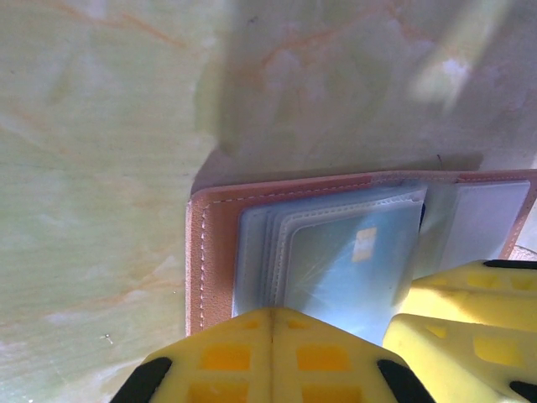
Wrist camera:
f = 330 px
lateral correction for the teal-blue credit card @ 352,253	Right.
